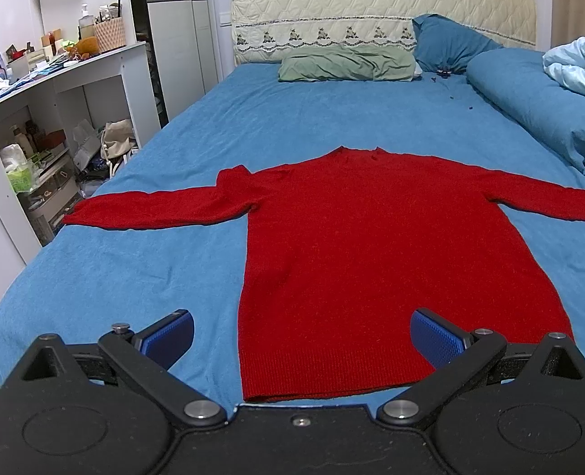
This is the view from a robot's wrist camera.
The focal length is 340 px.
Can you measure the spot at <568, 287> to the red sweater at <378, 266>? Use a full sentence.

Measured in 3D, the distance from the spot at <568, 287> to the red sweater at <378, 266> is 29.7 cm.

